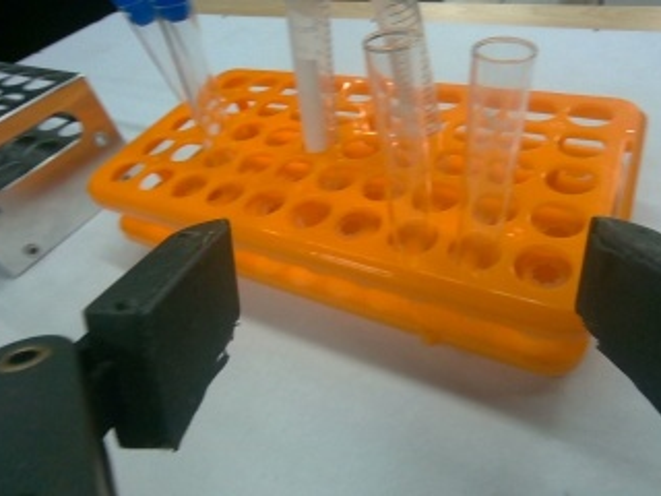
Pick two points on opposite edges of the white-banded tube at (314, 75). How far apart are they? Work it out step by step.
Actual size ≈ 1.4 cm
Edges: (298, 76), (333, 74)
Size in pixels = sqrt((333 - 298)^2 + (76 - 74)^2) = 35 px
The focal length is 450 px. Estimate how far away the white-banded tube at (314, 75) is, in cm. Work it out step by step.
Depth = focal length * actual size / size in pixels = 450 * 1.4 / 35 = 18.0 cm
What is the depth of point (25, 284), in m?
0.253
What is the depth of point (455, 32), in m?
0.388
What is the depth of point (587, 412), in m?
0.157
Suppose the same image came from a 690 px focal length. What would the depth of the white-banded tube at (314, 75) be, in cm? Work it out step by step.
Depth = focal length * actual size / size in pixels = 690 * 1.4 / 35 = 27.6 cm
